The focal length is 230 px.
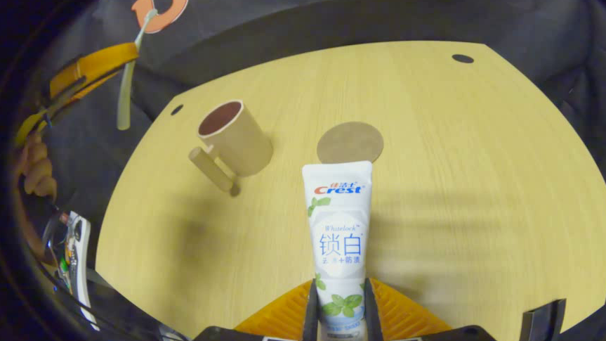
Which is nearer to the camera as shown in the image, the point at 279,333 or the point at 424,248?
the point at 279,333

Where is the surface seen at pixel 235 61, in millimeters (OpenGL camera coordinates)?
(-226, 381, -607)

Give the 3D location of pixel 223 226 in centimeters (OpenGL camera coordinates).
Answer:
(-11.7, -8.8, -30.2)

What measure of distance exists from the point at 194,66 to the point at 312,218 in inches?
27.56

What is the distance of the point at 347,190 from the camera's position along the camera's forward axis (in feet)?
0.425

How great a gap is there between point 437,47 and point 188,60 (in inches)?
27.65

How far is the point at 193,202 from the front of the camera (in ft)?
1.165

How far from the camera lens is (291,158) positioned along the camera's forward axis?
1.067ft

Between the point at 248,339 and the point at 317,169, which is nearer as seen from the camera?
the point at 248,339

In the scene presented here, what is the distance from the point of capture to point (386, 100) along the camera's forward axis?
13.42 inches

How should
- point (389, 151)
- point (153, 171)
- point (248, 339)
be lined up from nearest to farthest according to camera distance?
1. point (248, 339)
2. point (389, 151)
3. point (153, 171)

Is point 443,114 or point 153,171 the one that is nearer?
point 443,114

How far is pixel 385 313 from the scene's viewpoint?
84mm

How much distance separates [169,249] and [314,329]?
0.343 meters

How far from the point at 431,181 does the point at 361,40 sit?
524 millimetres

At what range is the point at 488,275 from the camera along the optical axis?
0.147 m

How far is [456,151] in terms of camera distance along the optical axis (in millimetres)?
244

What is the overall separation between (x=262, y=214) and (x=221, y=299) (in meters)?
0.145

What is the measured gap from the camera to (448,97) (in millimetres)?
304

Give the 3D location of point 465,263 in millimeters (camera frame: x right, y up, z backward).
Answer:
(161, -108, -167)

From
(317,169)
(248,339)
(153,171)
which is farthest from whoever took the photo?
(153,171)

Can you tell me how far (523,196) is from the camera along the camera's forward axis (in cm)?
17.3

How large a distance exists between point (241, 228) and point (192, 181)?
0.170 m
